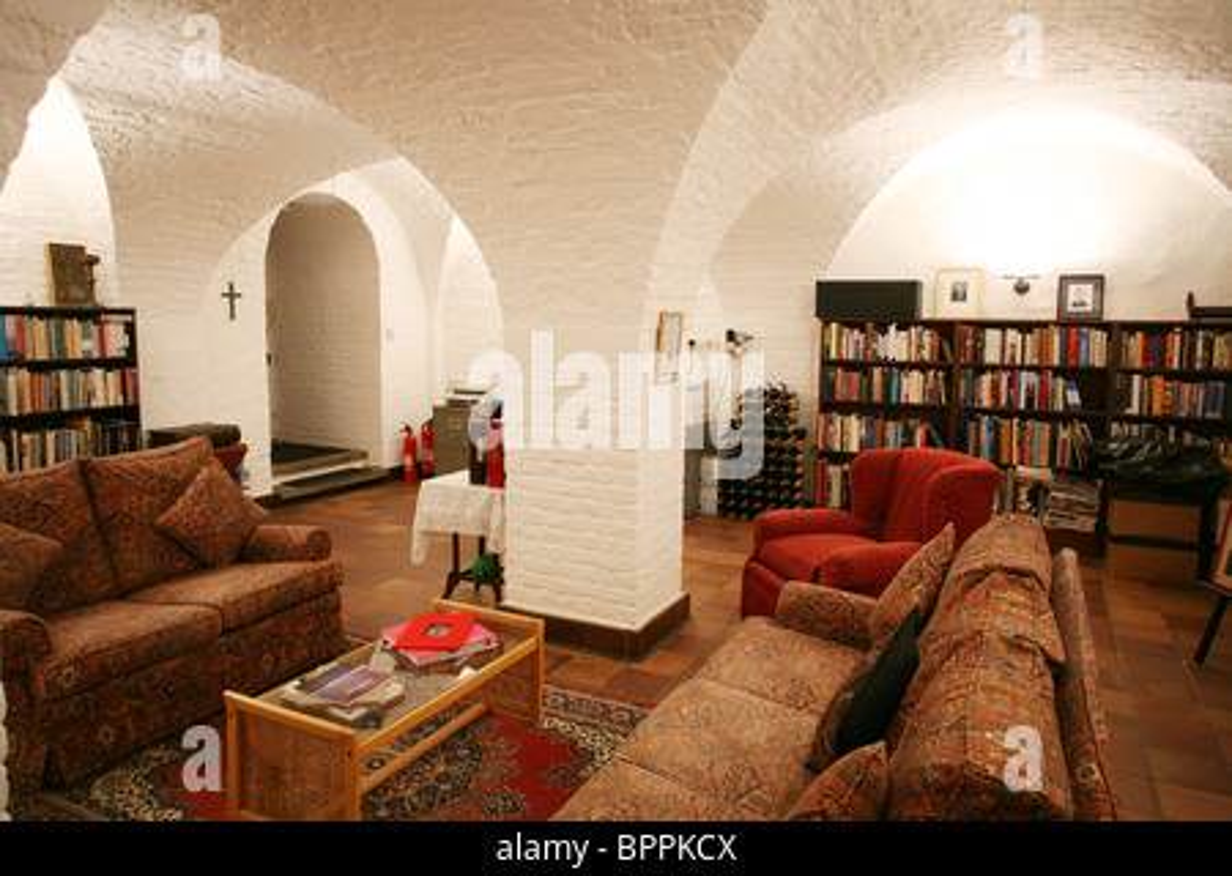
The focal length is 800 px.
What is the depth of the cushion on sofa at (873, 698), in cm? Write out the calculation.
Opposite edges: (922, 628), (809, 765)
Real size ~ 42.7 cm
Size in the image = sqrt((922 - 809)**2 + (765 - 628)**2) = 178 px
Depth = focal length * real size / size in the image = 800 * 42.7 / 178 = 191.9 cm
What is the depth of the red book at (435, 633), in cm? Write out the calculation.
Opposite edges: (401, 631), (472, 630)
Real size ~ 27.1 cm
Size in the image = sqrt((472 - 401)**2 + (631 - 630)**2) = 71 px
Depth = focal length * real size / size in the image = 800 * 27.1 / 71 = 305.4 cm
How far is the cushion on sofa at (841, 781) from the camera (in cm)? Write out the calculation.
Opposite edges: (790, 809), (885, 809)
Real size ~ 16.7 cm
Size in the image = 885 - 790 = 95 px
Depth = focal length * real size / size in the image = 800 * 16.7 / 95 = 140.6 cm
